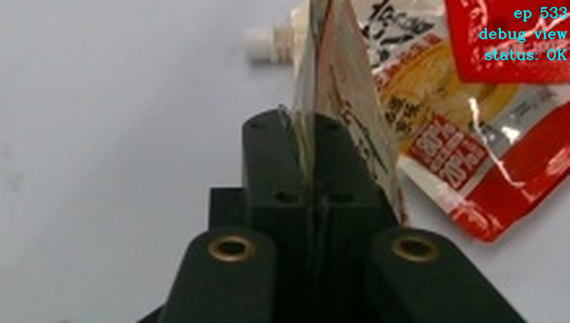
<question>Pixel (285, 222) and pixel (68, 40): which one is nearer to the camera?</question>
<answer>The nearer one is pixel (285, 222).</answer>
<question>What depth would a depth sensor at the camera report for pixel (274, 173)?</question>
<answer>91 millimetres, roughly.</answer>
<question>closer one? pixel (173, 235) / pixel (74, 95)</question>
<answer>Pixel (173, 235).</answer>
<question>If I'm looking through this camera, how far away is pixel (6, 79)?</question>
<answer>It's 346 millimetres away.</answer>
